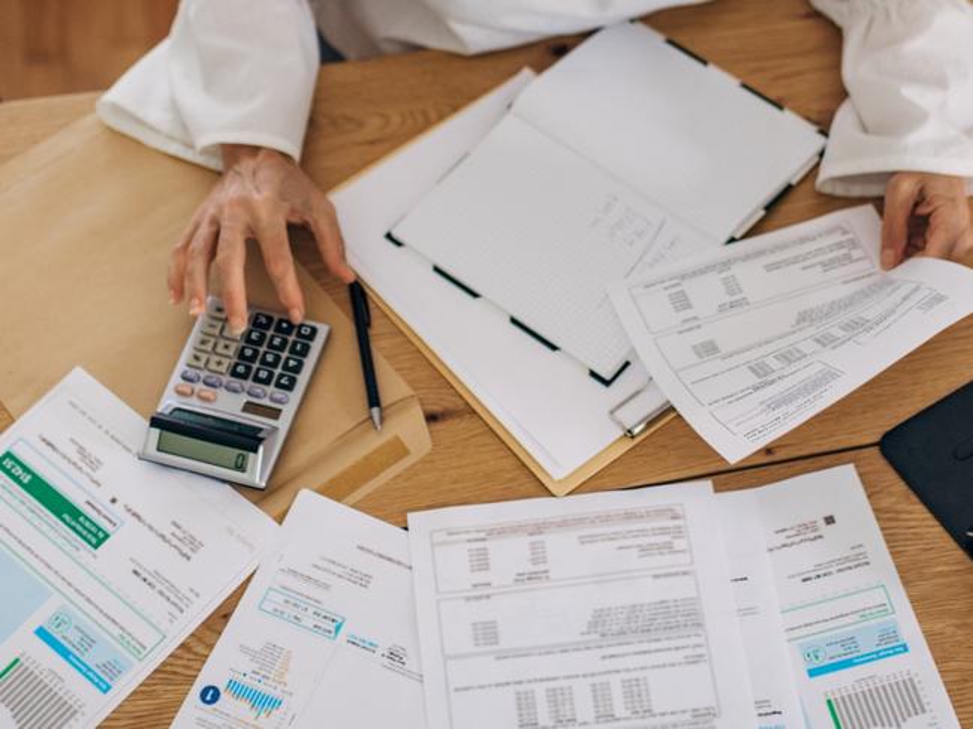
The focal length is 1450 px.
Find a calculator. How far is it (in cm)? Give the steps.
Location: (234, 395)
Endpoints: (180, 467), (289, 319)
Size in the image = sqrt((289 - 180)^2 + (467 - 319)^2) = 184 px
Physical size ≈ 14.5 cm
Distance from the camera = focal length * physical size / size in the image = 1450 * 14.5 / 184 = 114.3 cm
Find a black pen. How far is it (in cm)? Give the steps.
Location: (365, 351)
Endpoints: (355, 282), (377, 428)
Size in the image = sqrt((377 - 355)^2 + (428 - 282)^2) = 148 px
Physical size ≈ 12.0 cm
Distance from the camera = focal length * physical size / size in the image = 1450 * 12.0 / 148 = 117.6 cm
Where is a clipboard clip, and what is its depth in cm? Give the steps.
Location: (636, 412)
Endpoints: (618, 427), (654, 398)
Size in the image = sqrt((654 - 618)^2 + (427 - 398)^2) = 46 px
Physical size ≈ 3.6 cm
Distance from the camera = focal length * physical size / size in the image = 1450 * 3.6 / 46 = 113.5 cm
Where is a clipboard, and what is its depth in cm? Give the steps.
Location: (460, 383)
Endpoints: (322, 159), (601, 467)
Size in the image = sqrt((601 - 322)^2 + (467 - 159)^2) = 416 px
Physical size ≈ 32.6 cm
Distance from the camera = focal length * physical size / size in the image = 1450 * 32.6 / 416 = 113.6 cm
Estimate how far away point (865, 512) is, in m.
1.13
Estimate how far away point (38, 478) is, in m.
1.12
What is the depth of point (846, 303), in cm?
116.9
